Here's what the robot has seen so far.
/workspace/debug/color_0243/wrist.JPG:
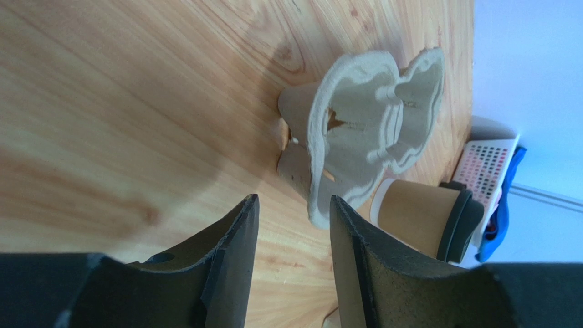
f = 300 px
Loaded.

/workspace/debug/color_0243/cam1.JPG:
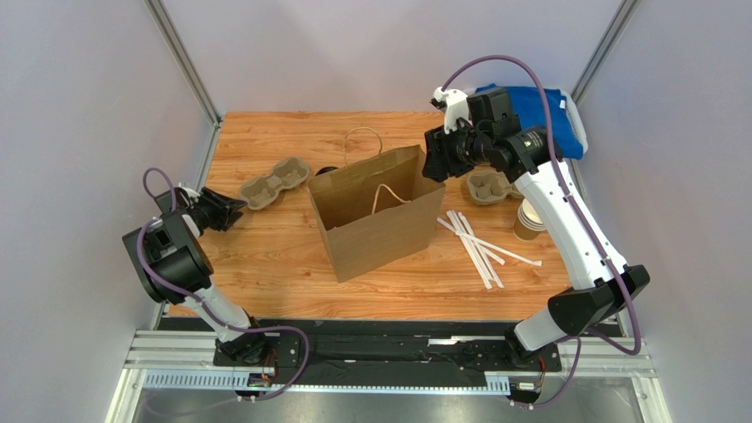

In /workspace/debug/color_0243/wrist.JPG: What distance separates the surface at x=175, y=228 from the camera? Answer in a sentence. In camera coordinates, the surface at x=175, y=228 has a depth of 14.8 cm.
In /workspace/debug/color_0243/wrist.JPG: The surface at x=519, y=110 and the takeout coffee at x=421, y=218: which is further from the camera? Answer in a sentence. Checking the surface at x=519, y=110 against the takeout coffee at x=421, y=218, the farther from the camera turns out to be the surface at x=519, y=110.
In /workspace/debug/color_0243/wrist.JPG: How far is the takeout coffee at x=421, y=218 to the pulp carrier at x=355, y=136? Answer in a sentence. The actual distance between the takeout coffee at x=421, y=218 and the pulp carrier at x=355, y=136 is close to 15.1 cm.
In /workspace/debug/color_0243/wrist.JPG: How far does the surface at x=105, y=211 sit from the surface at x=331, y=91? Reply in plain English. Straight-line distance, the surface at x=331, y=91 to the surface at x=105, y=211: 11.1 cm.
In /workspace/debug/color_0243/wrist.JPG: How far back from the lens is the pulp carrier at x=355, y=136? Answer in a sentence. The camera sees the pulp carrier at x=355, y=136 at a depth of 21.8 cm.
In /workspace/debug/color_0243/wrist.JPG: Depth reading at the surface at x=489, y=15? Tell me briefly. The surface at x=489, y=15 sits 46.3 cm from the camera.
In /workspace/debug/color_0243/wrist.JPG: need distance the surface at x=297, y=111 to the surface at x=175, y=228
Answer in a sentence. The surface at x=175, y=228 lies at a distance from the surface at x=297, y=111 of about 8.6 cm.
